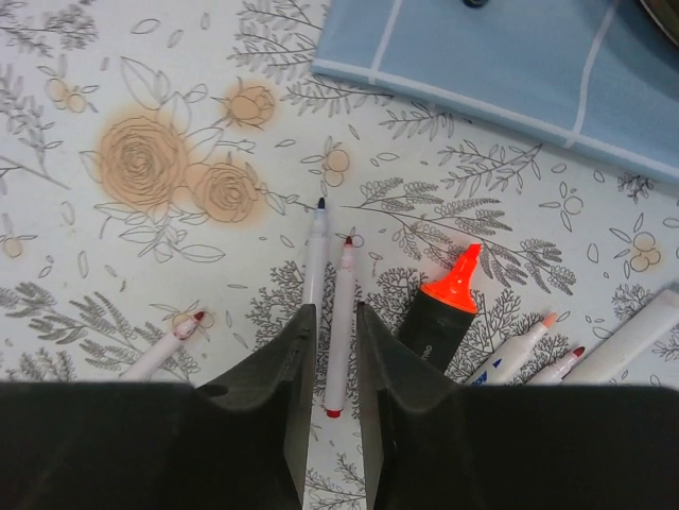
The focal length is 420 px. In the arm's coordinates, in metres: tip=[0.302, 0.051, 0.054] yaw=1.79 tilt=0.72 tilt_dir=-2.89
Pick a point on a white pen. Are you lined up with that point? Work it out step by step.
White pen: at (345, 284)
Going straight down, the gripper lands at: (340, 288)
Gap right in the picture ≈ 0.002 m
Gap up in the picture ≈ 0.002 m
Picture right, in the arm's axes = (cos(yaw), sin(yaw)) = (cos(1.79), sin(1.79)) = (-0.217, 0.976)
Picture up, in the arm's axes = (-sin(yaw), cos(yaw)) = (-0.976, -0.217)
Move = gap right × picture right + gap up × picture up = 0.002 × (-0.217, 0.976) + 0.002 × (-0.976, -0.217) = (-0.002, 0.002) m
New position = tip + move = (0.302, 0.051) + (-0.002, 0.002) = (0.300, 0.053) m
Length of the move = √((-0.002)² + 0.002²) = 0.003 m
Lined up (within 0.02 m)? 0.003 < 0.02, so yes
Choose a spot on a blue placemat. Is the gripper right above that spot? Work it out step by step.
Blue placemat: at (578, 74)
Going straight down, the gripper lands at: (340, 288)
Gap right in the picture ≈ 0.096 m
Gap up in the picture ≈ 0.090 m
Picture right, in the arm's axes = (cos(yaw), sin(yaw)) = (cos(1.79), sin(1.79)) = (-0.217, 0.976)
Picture up, in the arm's axes = (-sin(yaw), cos(yaw)) = (-0.976, -0.217)
Move = gap right × picture right + gap up × picture up = 0.096 × (-0.217, 0.976) + 0.090 × (-0.976, -0.217) = (-0.109, 0.074) m
New position = tip + move = (0.302, 0.051) + (-0.109, 0.074) = (0.193, 0.125) m
Length of the move = √((-0.109)² + 0.074²) = 0.132 m
Lined up (within 0.02 m)? 0.132 ≥ 0.02, so no
